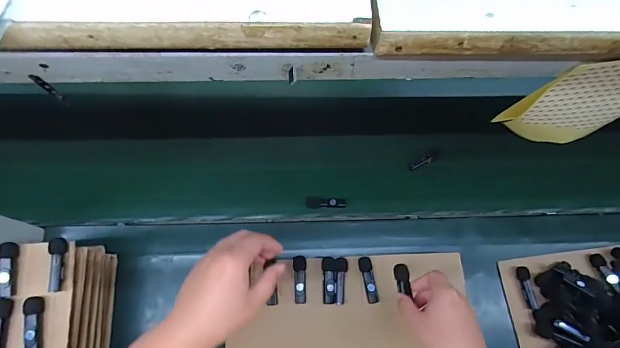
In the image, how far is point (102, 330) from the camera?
1.702 ft

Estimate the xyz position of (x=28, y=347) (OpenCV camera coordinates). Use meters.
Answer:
(-0.324, 0.200, 0.418)

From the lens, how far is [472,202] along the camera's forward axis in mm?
649

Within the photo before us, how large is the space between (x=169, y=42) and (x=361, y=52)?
0.342 ft

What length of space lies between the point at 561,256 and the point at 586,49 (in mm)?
542

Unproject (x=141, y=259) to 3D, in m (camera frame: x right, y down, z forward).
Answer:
(-0.272, 0.139, 0.588)

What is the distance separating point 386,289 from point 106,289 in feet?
1.353

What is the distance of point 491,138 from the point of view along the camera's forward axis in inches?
24.67

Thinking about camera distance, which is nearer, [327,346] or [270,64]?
[270,64]

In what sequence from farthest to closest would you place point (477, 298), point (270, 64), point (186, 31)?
point (477, 298)
point (270, 64)
point (186, 31)

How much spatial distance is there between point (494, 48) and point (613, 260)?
0.593 meters

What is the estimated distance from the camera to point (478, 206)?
0.644 meters

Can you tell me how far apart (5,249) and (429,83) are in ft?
2.075

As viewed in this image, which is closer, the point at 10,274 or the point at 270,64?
the point at 270,64

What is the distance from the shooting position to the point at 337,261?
1.741ft

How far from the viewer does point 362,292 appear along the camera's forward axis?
53.1cm

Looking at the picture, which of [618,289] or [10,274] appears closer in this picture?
[10,274]

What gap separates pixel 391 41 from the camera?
0.634 feet

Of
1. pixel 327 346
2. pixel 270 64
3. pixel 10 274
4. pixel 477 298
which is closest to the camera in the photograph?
pixel 270 64

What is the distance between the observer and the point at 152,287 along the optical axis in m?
0.571

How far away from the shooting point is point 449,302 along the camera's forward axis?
39.5 cm

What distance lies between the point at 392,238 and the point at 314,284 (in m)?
0.157

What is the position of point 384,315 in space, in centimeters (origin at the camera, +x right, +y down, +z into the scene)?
(10.6, 20.2, 51.9)
